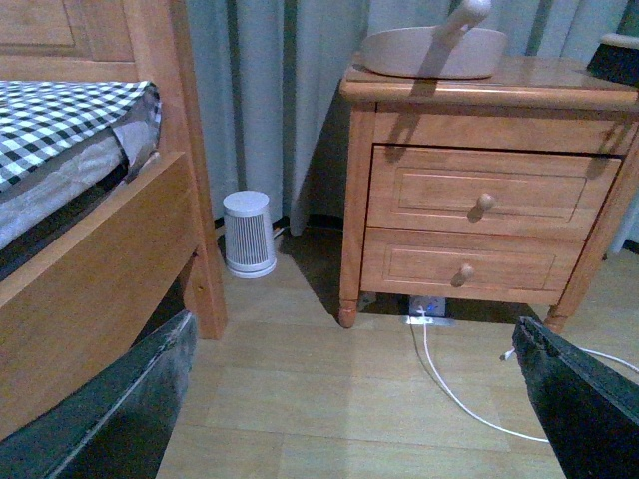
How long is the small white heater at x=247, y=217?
21.1 cm
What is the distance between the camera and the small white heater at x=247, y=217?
89.9 cm
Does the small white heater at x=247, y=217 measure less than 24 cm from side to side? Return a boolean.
true
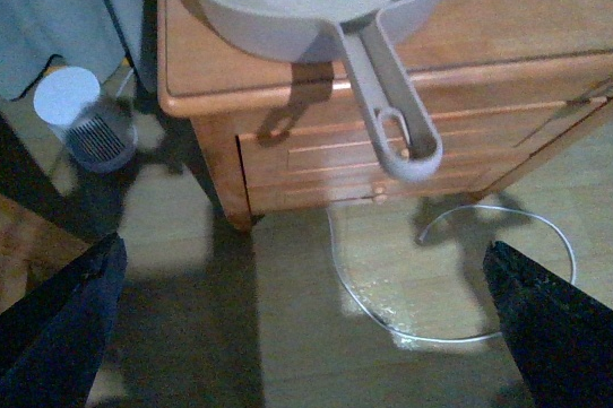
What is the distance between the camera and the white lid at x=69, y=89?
74.1 cm
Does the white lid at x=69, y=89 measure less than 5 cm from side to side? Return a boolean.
false
